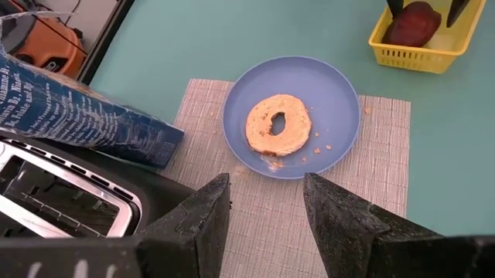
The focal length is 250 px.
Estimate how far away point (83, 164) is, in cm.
22.2
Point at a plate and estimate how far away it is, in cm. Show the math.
Location: (303, 77)
Opposite edges: (223, 117), (359, 117)
Span in the image = 359 - 223 = 136 px
Actual span ≈ 19.4 cm
Depth = focal length × actual span / span in the image = 250 × 19.4 / 136 = 35.7 cm
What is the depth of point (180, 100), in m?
0.444
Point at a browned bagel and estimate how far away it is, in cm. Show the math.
Location: (279, 145)
Opposite edges: (246, 138), (307, 114)
Span in the image = √((307 - 246)² + (138 - 114)²) = 66 px
Actual span ≈ 9.5 cm
Depth = focal length × actual span / span in the image = 250 × 9.5 / 66 = 36.0 cm
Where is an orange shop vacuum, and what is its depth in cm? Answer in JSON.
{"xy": [40, 41], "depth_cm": 133.2}
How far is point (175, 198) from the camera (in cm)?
23.1
